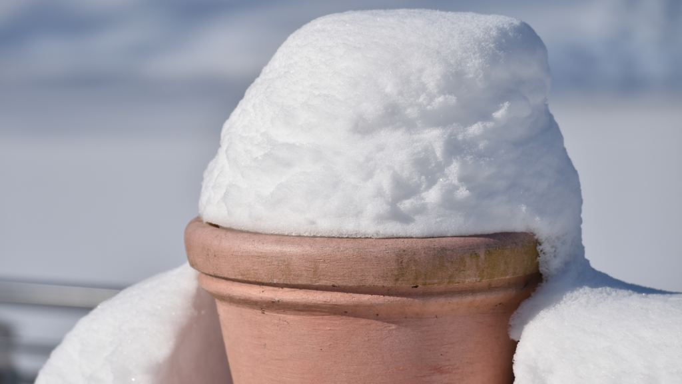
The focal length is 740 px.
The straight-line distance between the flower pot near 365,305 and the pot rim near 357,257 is 45 mm.
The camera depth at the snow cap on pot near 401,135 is 641 mm.
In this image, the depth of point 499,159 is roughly 652 mm.
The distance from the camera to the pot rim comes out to 607 mm.
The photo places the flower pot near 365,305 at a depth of 623 mm.
